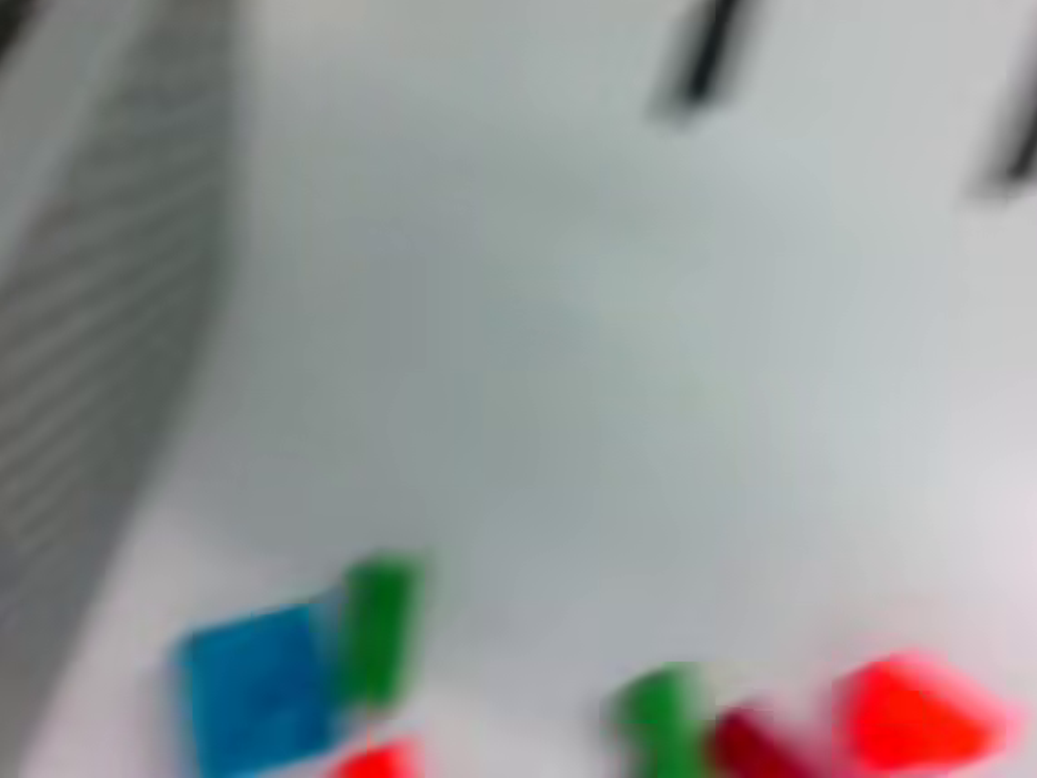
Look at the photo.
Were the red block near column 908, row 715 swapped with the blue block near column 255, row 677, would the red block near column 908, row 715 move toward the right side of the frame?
no
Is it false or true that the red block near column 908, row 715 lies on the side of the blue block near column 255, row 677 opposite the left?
true
